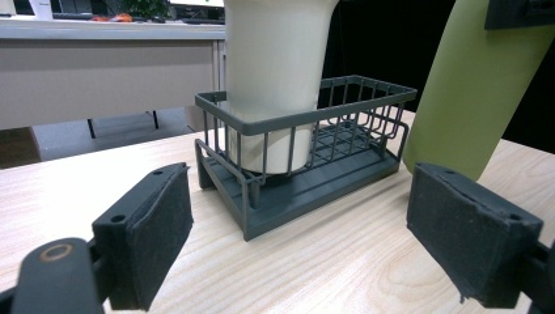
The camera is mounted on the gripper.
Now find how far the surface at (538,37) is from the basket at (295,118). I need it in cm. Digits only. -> 17.5
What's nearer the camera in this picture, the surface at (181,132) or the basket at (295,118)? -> basket at (295,118)
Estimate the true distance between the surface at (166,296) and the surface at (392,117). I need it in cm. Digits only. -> 54.6
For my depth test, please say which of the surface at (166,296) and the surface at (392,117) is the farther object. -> surface at (392,117)
